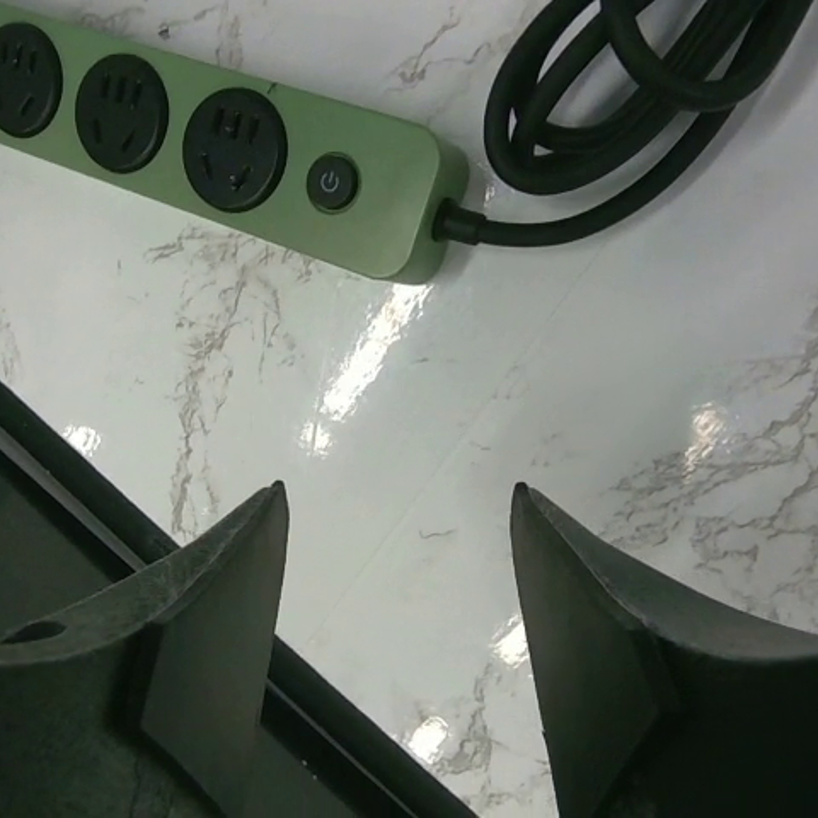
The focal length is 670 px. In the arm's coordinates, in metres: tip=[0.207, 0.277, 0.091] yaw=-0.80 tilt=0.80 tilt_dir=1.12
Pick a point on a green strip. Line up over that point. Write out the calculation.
Green strip: at (172, 130)
Going straight down, the gripper lands at: (479, 443)
Error right in the image: about -0.092 m
Error up in the image: about 0.102 m
Image right, in the arm's axes = (cos(yaw), sin(yaw)) = (cos(-0.80), sin(-0.80)) = (0.697, -0.717)
Image up, in the arm's axes = (-sin(yaw), cos(yaw)) = (0.717, 0.697)
Move = error right * image right + error up * image up = -0.092 * (0.697, -0.717) + 0.102 * (0.717, 0.697) = (0.009, 0.137) m
New position = tip + move = (0.207, 0.277) + (0.009, 0.137) = (0.216, 0.414) m
Length of the move = sqrt(0.009^2 + 0.137^2) = 0.137 m
Already lined up (within 0.02 m)? 0.137 >= 0.02, so no
